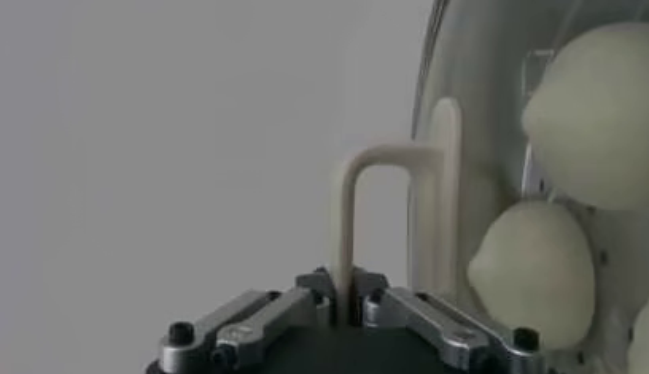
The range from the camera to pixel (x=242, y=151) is 521 millimetres.
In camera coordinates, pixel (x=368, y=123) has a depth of 521 millimetres.
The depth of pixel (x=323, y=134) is 522 millimetres.
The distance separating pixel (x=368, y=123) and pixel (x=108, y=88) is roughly 259 millimetres.
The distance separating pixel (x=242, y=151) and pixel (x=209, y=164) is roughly 36 millimetres.
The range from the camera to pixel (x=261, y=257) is 531 millimetres.
